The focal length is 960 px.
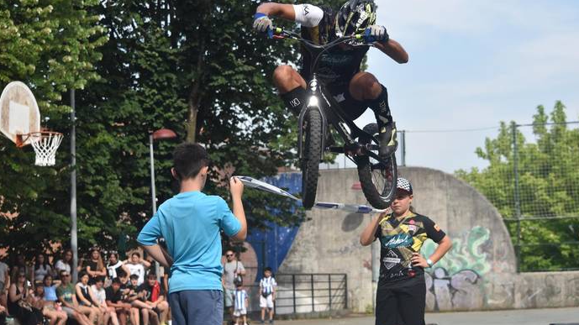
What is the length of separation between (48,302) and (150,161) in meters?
7.86

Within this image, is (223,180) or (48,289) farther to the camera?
(223,180)

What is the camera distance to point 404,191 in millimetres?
9452

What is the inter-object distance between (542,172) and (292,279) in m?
9.35

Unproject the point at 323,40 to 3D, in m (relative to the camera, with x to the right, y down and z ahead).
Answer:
(0.30, -1.06, 8.42)

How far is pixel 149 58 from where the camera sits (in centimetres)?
2685

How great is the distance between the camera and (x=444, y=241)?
9.78 metres

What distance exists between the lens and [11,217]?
25504 mm

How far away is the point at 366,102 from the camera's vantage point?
8.76 meters

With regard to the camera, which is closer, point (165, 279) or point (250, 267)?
point (165, 279)

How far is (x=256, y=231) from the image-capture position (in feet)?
108

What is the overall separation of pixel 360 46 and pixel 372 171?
131 cm

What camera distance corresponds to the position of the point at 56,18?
20620mm

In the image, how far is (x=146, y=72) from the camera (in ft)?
89.6

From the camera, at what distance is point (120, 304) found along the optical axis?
20.0 m

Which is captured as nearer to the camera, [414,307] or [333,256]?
[414,307]

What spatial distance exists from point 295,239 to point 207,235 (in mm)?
27155

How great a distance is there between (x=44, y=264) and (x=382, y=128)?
13.8 m

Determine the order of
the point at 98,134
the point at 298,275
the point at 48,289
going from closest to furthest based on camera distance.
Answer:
the point at 48,289
the point at 98,134
the point at 298,275

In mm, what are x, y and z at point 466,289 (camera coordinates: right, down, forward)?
(5911, 4230, 32133)

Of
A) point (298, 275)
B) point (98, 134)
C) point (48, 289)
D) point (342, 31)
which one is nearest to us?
point (342, 31)

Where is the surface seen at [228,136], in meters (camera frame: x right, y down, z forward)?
(-1.82, -0.78, 28.92)

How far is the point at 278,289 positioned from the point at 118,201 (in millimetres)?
8880
